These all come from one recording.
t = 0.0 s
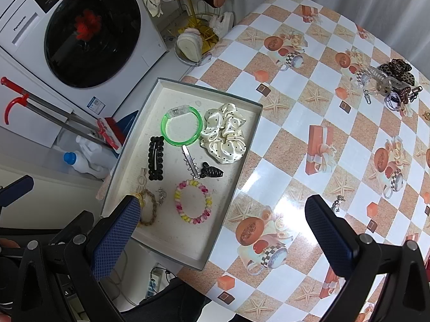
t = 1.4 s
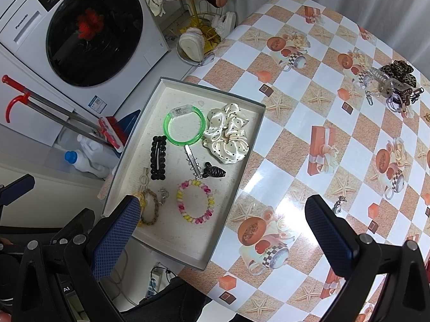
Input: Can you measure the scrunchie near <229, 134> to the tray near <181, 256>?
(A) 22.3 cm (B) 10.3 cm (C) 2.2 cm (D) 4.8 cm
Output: A
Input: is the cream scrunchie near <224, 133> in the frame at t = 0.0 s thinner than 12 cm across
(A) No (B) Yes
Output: B
